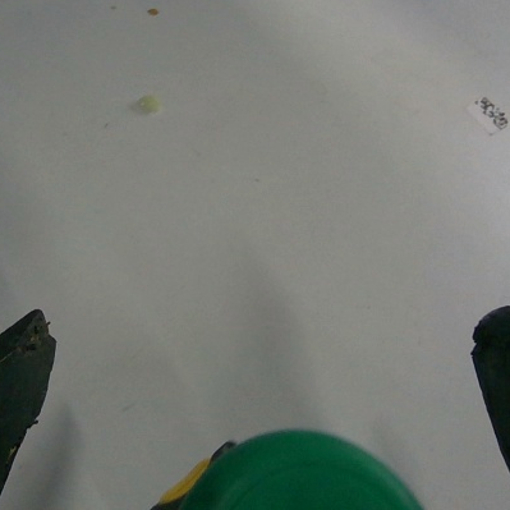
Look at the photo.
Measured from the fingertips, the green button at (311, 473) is 3.3 cm away.
